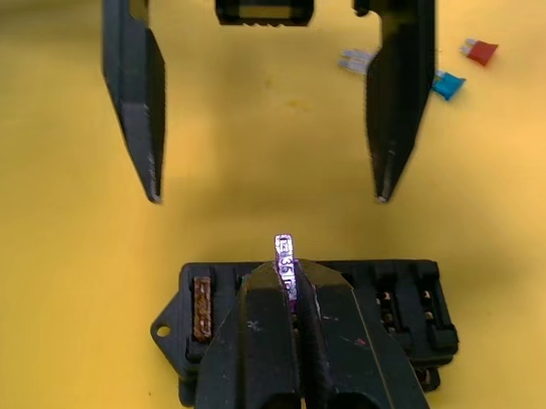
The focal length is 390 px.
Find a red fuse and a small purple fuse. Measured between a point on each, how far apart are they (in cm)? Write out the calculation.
Red fuse: pixel (478, 50), depth ≈ 21.7 cm
Small purple fuse: pixel (286, 251), depth ≈ 11.1 cm
Gap in the image plane ≈ 15.9 cm
Depth gap = 21.7 - 11.1 = 10.6 cm
Distance = √(gap in the image plane² + depth gap²) = √(15.9² + 10.6²) = 19.1 cm
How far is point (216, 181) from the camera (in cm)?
16.7
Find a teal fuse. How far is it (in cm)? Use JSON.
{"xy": [446, 84], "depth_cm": 20.1}
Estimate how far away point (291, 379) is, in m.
0.060
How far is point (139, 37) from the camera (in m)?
0.108
